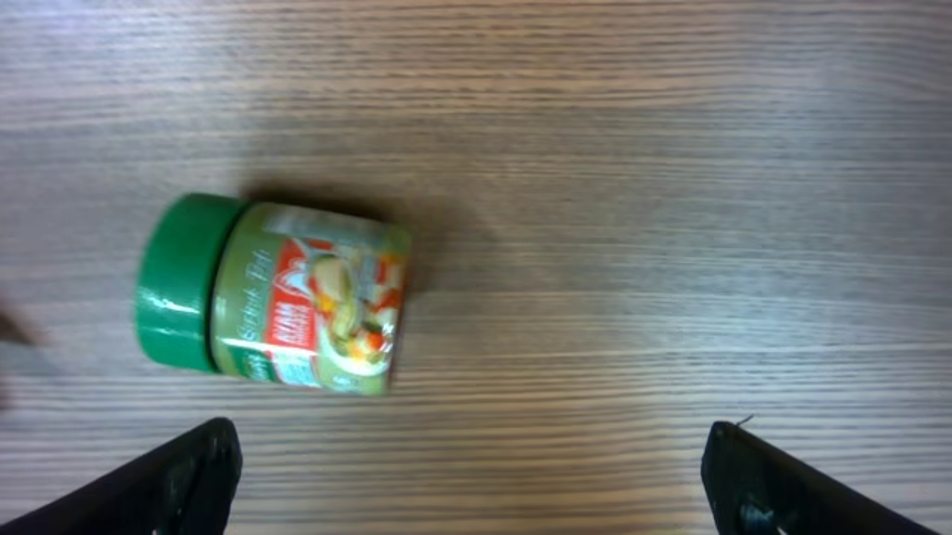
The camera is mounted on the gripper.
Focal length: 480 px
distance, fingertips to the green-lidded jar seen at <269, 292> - 10 centimetres.
